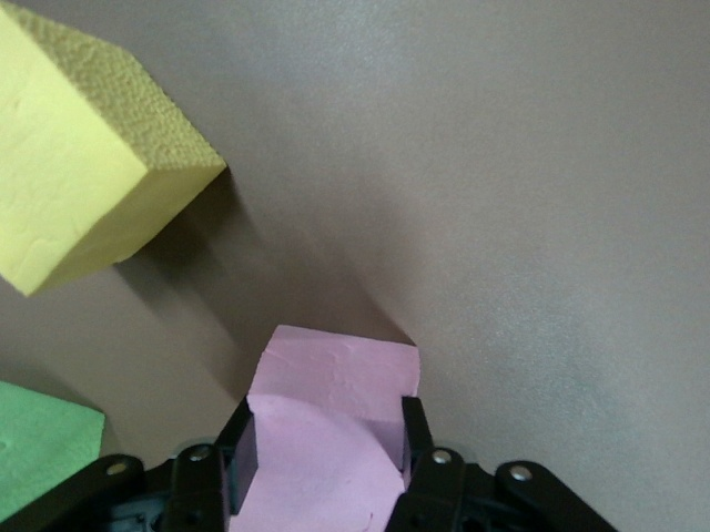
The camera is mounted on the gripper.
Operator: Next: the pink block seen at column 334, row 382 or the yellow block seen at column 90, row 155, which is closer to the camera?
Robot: The yellow block.
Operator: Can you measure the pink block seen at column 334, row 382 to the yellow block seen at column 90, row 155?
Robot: Close to 4.1 inches.
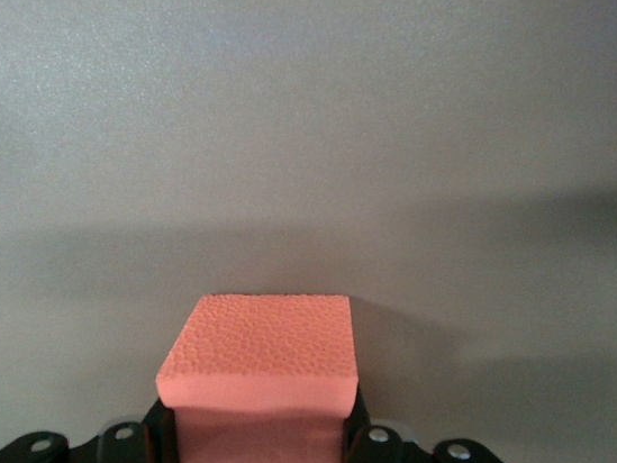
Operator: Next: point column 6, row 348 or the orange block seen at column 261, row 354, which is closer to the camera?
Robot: The orange block seen at column 261, row 354.
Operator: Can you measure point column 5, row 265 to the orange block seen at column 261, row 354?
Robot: Close to 5.1 inches.
